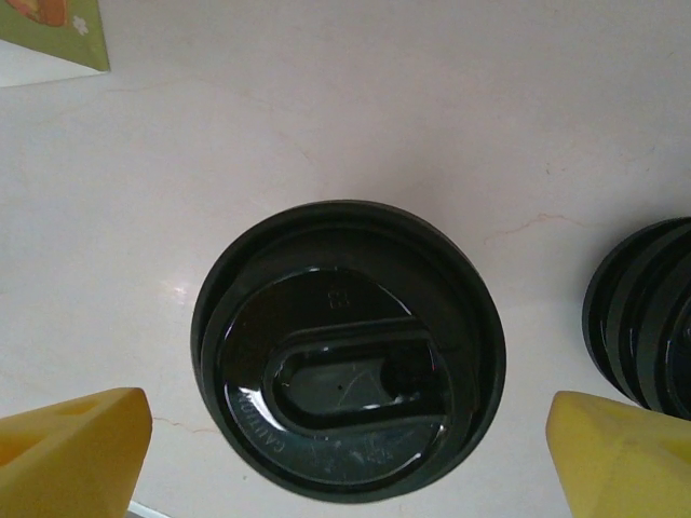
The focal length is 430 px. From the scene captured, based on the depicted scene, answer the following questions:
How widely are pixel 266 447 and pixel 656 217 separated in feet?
0.66

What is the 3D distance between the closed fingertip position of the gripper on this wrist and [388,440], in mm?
21

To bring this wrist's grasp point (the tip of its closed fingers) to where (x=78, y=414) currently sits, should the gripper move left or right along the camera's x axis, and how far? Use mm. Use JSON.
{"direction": "left", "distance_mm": 50}

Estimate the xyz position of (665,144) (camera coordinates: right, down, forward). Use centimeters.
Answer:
(14.7, -5.2, 19.2)

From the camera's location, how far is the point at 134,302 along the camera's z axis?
0.25 m

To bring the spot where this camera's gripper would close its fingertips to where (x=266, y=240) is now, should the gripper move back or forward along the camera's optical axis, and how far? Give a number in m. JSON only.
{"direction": "forward", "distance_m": 0.021}

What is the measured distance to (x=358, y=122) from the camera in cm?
21.0

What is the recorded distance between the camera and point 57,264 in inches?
9.91

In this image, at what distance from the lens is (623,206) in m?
0.20

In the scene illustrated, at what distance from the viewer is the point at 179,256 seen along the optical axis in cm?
23.9

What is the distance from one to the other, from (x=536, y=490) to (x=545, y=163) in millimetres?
179

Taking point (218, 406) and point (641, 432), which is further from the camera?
point (218, 406)

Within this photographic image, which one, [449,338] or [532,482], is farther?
[532,482]

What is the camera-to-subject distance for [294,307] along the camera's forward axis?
0.10 meters

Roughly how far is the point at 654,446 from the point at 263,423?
84 mm

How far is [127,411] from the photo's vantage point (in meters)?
0.09

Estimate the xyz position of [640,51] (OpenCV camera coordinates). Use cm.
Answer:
(13.1, -9.2, 18.6)

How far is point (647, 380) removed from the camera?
0.518ft

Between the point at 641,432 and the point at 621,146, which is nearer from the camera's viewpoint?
the point at 641,432

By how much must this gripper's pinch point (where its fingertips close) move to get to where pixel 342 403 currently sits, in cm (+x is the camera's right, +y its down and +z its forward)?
(-0.2, 0.2, 1.2)

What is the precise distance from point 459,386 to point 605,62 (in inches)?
6.83

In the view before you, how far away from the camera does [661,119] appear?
19.0cm

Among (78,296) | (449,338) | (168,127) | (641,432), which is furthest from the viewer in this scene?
(78,296)

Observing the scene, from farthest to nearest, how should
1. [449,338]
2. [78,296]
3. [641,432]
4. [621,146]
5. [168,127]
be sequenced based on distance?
[78,296] → [168,127] → [621,146] → [449,338] → [641,432]

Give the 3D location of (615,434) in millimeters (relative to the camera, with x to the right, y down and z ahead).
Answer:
(47, 30, 72)

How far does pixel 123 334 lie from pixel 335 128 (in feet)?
0.57

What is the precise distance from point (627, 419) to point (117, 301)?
25.5 centimetres
